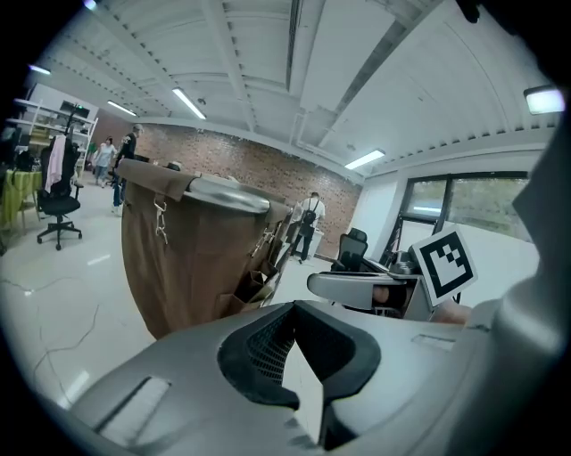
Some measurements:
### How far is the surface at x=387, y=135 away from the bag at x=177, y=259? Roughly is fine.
Around 297 centimeters, point to point.

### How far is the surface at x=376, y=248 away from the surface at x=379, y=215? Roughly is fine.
Around 73 centimeters, point to point.

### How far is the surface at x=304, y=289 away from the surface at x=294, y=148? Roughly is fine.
Around 336 centimeters, point to point.

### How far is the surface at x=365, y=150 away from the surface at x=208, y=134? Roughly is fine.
Around 427 centimeters, point to point.

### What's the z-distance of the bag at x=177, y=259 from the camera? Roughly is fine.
Depth: 15 centimeters.

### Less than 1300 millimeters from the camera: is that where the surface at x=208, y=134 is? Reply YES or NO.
NO.

